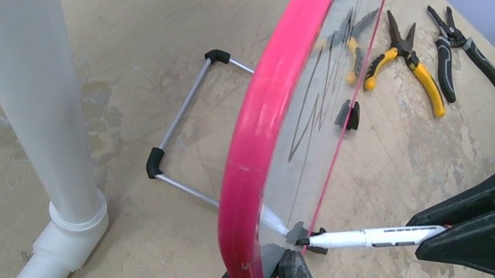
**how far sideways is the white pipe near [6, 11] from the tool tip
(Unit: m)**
Left by 0.068 metres

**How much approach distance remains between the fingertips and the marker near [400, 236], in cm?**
About 3.7 centimetres

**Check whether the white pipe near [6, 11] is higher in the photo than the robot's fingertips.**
Yes

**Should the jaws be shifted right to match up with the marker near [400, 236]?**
Yes

